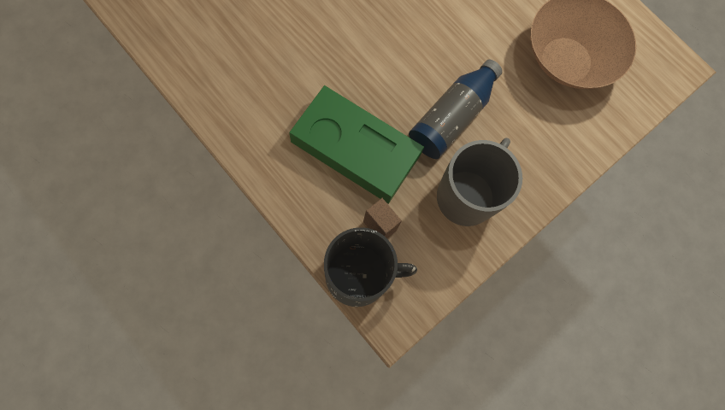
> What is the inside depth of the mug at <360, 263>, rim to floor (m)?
0.10
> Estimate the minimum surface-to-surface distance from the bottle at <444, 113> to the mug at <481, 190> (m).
0.02
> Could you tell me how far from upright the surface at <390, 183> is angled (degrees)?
90
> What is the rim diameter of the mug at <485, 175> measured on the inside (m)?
0.08
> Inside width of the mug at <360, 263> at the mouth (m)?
0.08
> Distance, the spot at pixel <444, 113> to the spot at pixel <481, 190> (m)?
0.12
